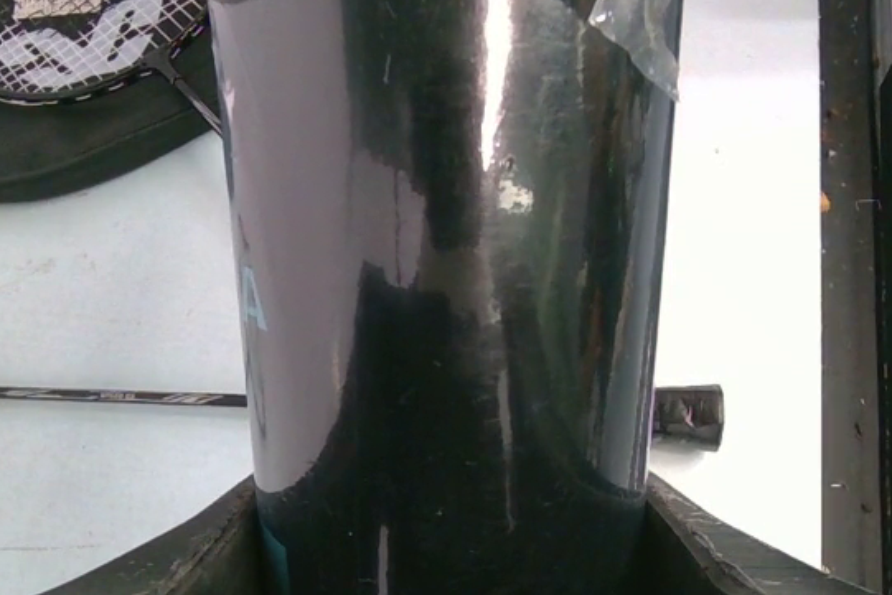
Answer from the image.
- Picture the gripper moving 40 centimetres forward the way it points: would its fingertips end up past the bag seen at column 12, row 152? True or false?
- true
- The bag seen at column 12, row 152 right of hand? True or false?
- false
- In the camera's frame, what displacement brings the bag seen at column 12, row 152 to where the tube seen at column 439, row 243 is? Give left/right, up/down and forward/back.
- right by 26.8 centimetres; down by 12.7 centimetres; back by 33.8 centimetres
